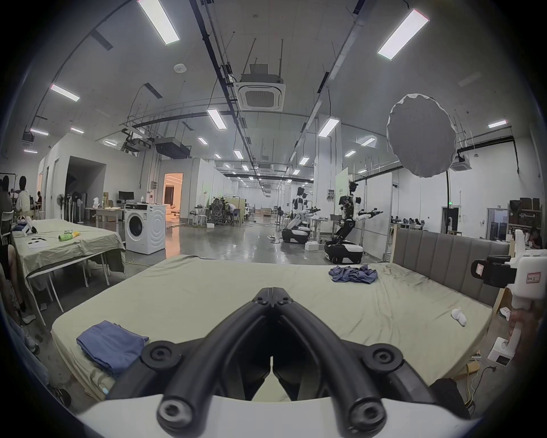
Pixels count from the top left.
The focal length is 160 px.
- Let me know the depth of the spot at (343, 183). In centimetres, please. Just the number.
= 400.8
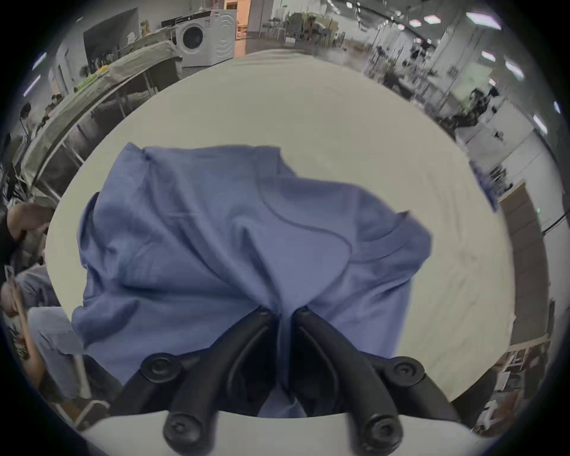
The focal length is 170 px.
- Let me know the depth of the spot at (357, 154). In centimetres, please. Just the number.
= 21.9
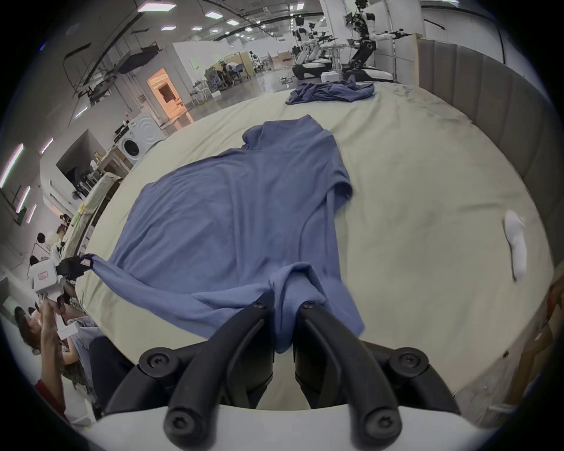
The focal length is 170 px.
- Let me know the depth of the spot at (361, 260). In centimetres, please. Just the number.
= 18.5
